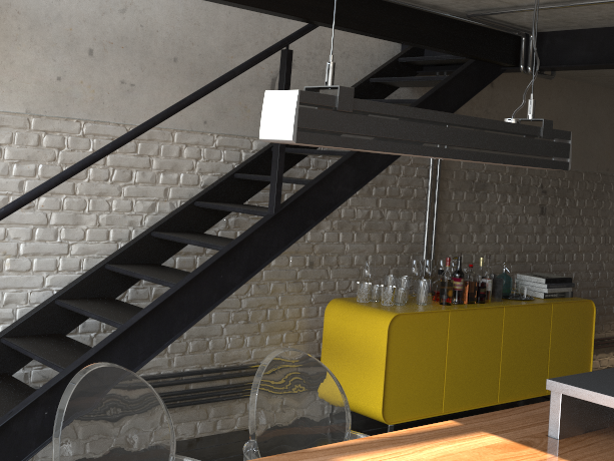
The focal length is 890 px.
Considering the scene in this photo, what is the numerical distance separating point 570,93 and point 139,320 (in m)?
4.79

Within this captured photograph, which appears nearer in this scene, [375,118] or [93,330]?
[375,118]

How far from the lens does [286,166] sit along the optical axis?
5137 mm

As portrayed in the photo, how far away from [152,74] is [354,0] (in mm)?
1208

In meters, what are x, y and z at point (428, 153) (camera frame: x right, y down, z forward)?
(0.31, -0.19, 2.23)

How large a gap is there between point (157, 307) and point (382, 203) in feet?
8.07

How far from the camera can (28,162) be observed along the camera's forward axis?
4377 mm

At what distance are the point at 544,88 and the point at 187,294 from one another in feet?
13.8

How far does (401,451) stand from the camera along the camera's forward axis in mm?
2800

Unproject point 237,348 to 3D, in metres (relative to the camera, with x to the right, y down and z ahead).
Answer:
(-0.40, 0.68, 5.34)

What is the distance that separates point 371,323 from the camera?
5.29 meters

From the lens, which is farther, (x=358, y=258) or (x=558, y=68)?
(x=358, y=258)

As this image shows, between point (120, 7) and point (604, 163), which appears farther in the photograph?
point (604, 163)

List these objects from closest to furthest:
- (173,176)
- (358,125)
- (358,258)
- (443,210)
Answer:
(358,125)
(173,176)
(358,258)
(443,210)

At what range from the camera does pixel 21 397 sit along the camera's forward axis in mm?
3822

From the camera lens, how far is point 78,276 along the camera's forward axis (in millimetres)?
4620

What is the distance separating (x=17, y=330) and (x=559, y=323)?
378 centimetres

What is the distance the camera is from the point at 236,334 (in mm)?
5318

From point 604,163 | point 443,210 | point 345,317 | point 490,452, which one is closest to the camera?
point 490,452

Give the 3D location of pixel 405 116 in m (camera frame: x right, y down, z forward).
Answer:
(0.24, -0.28, 2.16)

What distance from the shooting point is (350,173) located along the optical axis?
14.8ft

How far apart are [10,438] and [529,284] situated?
13.3 feet

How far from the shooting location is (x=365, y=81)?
547 cm
